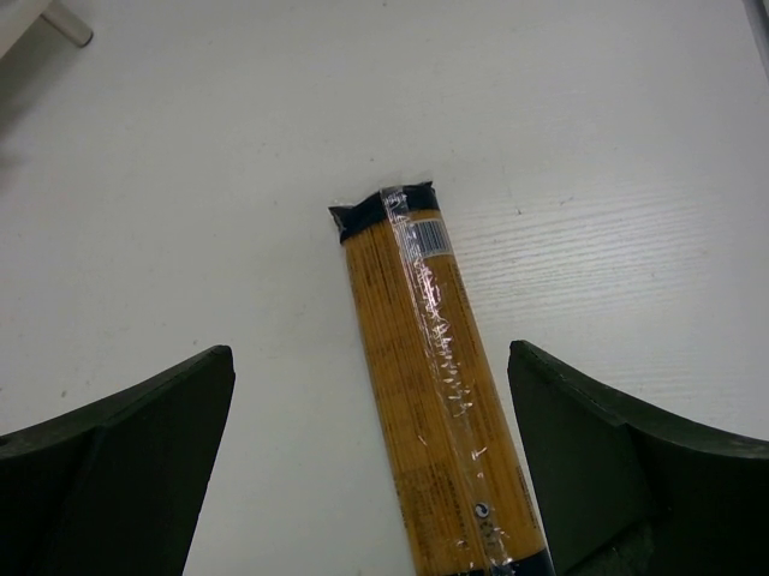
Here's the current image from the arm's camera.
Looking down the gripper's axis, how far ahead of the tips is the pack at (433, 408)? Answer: 2.0in in the pointing direction.
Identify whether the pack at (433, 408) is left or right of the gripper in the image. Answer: That's right.
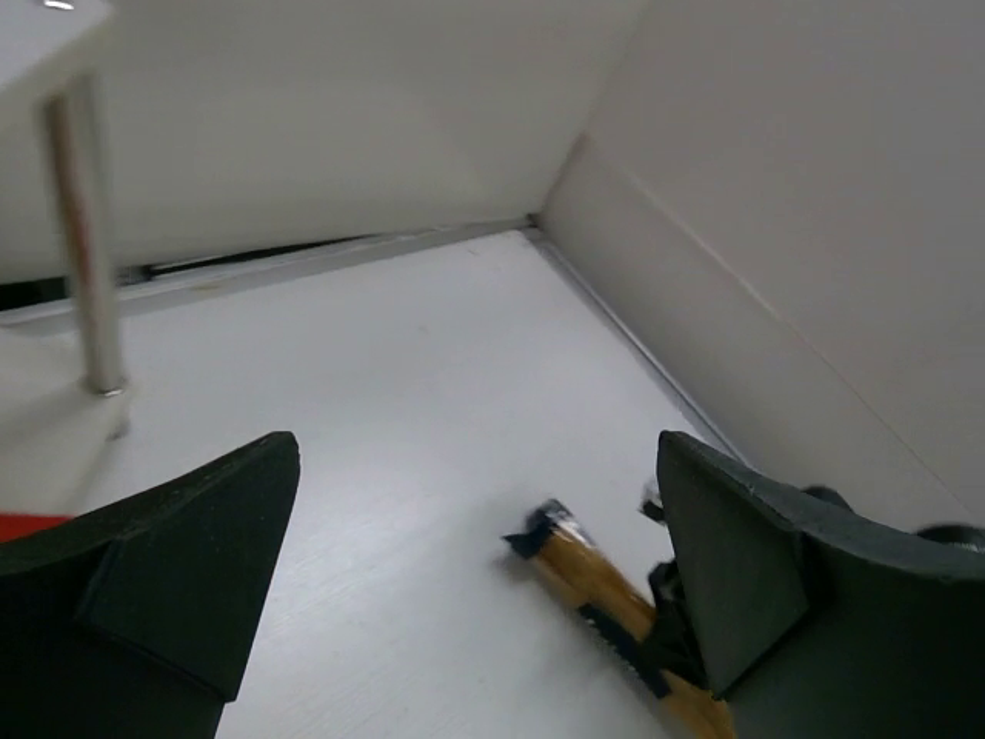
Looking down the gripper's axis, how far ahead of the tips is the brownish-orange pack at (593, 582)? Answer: 4.7in in the pointing direction.
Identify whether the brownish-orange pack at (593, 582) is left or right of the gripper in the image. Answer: That's right.
